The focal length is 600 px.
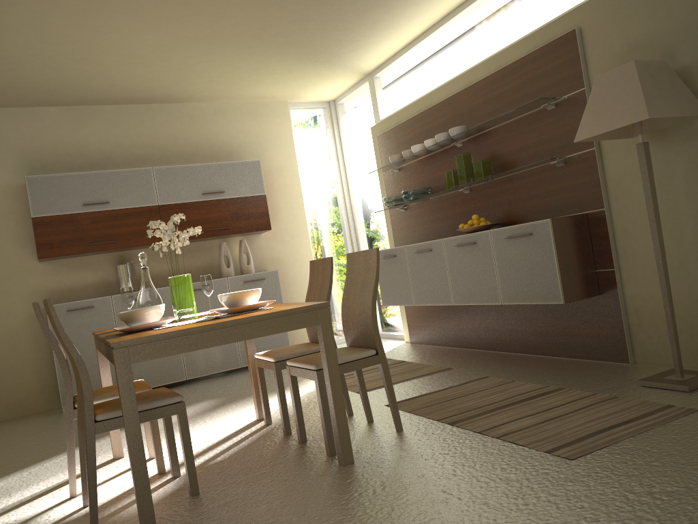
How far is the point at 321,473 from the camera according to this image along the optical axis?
112 inches

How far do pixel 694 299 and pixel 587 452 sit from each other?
1551 mm

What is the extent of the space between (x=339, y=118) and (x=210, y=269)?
8.16 feet

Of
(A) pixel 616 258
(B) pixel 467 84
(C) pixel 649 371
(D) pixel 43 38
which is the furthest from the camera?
(B) pixel 467 84

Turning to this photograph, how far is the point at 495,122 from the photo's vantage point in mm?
4589

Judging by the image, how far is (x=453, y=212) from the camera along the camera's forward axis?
5471 millimetres

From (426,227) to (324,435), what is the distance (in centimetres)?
317

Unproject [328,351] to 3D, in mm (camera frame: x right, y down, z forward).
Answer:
(-100, 427, 2905)

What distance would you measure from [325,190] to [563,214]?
3693 mm

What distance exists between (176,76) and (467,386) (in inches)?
157

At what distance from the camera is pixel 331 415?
294 centimetres

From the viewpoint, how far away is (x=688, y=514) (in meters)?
1.92

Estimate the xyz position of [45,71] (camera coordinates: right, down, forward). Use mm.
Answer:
(-2610, -1632, 5196)

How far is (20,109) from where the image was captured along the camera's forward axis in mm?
5980

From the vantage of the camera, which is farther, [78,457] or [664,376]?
[78,457]

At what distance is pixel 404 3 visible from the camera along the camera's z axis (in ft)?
16.4

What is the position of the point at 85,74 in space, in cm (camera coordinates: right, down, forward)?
(-235, -167, 539)

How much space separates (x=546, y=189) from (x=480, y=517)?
9.47ft

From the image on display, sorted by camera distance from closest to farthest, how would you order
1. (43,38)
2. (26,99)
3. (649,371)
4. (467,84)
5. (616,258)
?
1. (649,371)
2. (616,258)
3. (43,38)
4. (467,84)
5. (26,99)

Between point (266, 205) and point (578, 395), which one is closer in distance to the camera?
point (578, 395)

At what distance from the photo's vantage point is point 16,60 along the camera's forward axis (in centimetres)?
487

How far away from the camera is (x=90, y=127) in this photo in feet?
20.5

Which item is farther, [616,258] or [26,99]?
[26,99]
